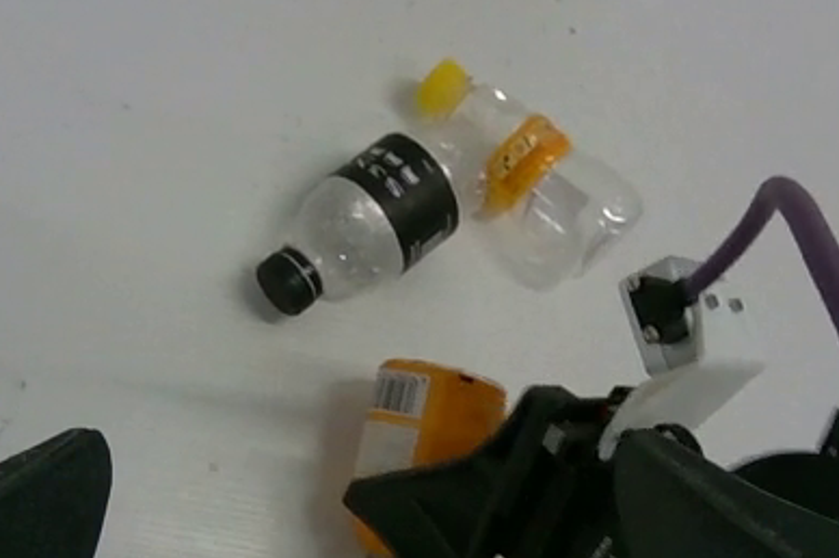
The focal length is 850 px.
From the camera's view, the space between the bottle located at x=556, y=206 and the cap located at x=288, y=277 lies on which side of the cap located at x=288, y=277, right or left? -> right
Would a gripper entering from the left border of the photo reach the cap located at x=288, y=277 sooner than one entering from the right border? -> yes
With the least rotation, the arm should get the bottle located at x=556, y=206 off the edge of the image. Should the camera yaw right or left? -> left
